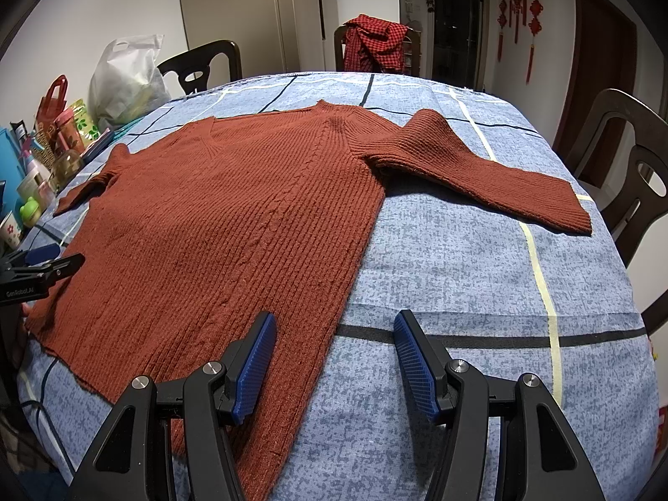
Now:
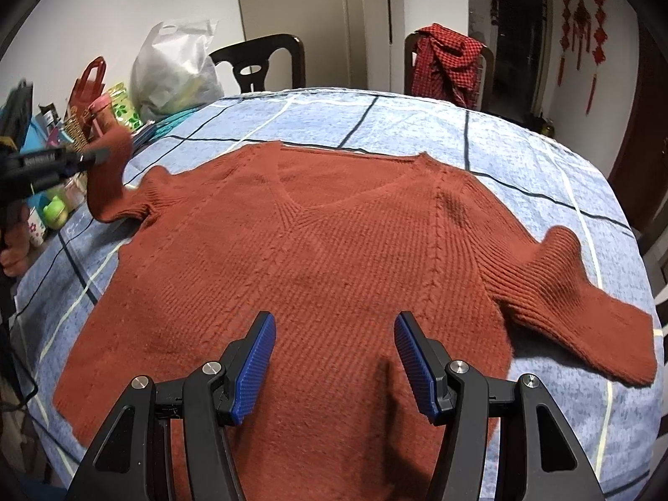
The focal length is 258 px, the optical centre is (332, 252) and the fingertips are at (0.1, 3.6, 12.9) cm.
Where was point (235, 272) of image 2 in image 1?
[174, 185]
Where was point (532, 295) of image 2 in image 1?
[393, 149]
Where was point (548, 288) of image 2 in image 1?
[409, 143]
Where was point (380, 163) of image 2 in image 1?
[287, 114]
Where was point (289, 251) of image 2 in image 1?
[212, 167]
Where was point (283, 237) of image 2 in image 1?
[209, 162]
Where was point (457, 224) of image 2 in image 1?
[339, 132]
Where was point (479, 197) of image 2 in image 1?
[363, 117]
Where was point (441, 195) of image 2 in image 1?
[328, 120]
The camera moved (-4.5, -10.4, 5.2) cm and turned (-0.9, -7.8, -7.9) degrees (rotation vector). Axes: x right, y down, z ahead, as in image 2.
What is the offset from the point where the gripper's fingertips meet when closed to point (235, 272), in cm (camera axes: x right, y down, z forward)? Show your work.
Match in image 1: (174, 185)
Lens distortion: too large to triangulate
Depth ≈ 18.1 cm
Right of the camera ≈ -7.2 cm
Down from the camera ≈ 1.5 cm
From the fingertips = (right, down, depth) - fingertips = (-7.2, 1.5, 18.1) - (0.1, 3.6, 12.9) = (-7.3, -2.1, 5.2) cm
Between the fingers? no
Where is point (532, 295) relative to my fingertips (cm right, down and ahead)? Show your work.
Match in image 1: (393, 149)
Lens distortion: too large to triangulate
Depth ≈ 12.8 cm
Right of the camera ≈ 12.8 cm
Down from the camera ≈ 2.8 cm
From the fingertips = (right, down, depth) - fingertips = (12.8, 2.8, 12.8) - (0.1, 3.6, 12.9) = (12.7, -0.8, -0.1) cm
Between the fingers? no
